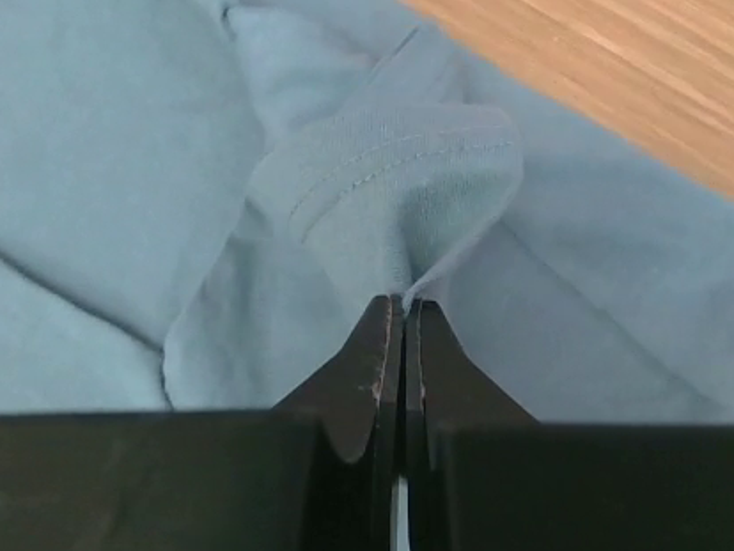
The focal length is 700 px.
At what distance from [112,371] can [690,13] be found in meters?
0.28

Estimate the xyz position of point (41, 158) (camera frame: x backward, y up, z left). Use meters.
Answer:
(-0.298, 0.050, 0.136)

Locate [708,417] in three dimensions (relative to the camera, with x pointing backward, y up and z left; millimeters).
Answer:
(-253, -53, -128)

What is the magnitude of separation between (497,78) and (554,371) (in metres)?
0.12

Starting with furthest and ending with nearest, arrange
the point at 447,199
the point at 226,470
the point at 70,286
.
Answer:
the point at 70,286 > the point at 447,199 > the point at 226,470

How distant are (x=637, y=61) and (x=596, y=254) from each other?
0.291ft

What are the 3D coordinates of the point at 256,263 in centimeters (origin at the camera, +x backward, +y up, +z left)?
(-28.2, 0.5, 4.4)

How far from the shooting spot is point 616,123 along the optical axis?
280 mm

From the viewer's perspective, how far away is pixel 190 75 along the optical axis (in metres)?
0.30

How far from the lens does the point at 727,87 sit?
0.28 m

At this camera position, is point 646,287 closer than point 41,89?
Yes

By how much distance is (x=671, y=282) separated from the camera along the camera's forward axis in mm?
262

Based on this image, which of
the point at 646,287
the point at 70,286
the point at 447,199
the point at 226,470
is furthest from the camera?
the point at 70,286

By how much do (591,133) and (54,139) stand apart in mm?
225

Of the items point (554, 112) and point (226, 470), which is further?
point (554, 112)

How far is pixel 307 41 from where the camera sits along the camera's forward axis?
0.28 meters

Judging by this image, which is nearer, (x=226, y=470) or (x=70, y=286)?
(x=226, y=470)

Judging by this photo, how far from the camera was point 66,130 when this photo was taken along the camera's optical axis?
30.0 centimetres

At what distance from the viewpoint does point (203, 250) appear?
285 millimetres

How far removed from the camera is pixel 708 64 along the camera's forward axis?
0.28 metres

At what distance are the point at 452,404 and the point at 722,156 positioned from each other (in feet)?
0.78

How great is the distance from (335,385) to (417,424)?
0.054 feet

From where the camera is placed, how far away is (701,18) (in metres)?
0.28
